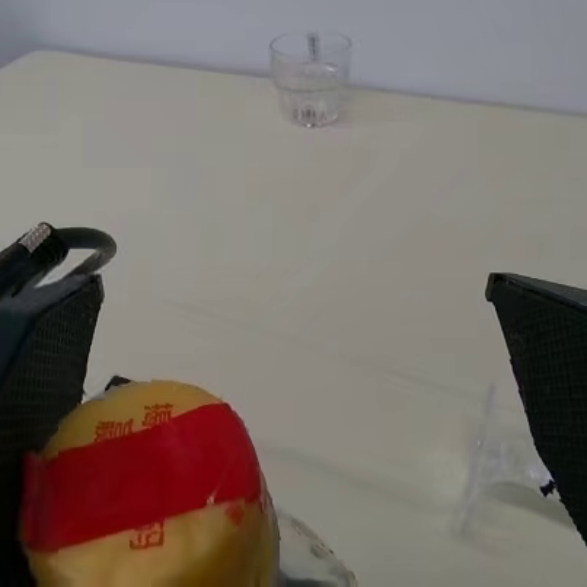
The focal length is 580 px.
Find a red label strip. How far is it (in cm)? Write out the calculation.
Location: (194, 462)
Edge pixels: (24, 504), (253, 447)
Apparent size = sqrt((253 - 24)**2 + (504 - 447)**2) = 236 px
Physical size ~ 2.8 cm
Distance = focal length * physical size / apparent size = 580 * 2.8 / 236 = 6.9 cm
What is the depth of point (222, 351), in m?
0.363
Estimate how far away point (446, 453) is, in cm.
29.6
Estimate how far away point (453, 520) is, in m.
0.269
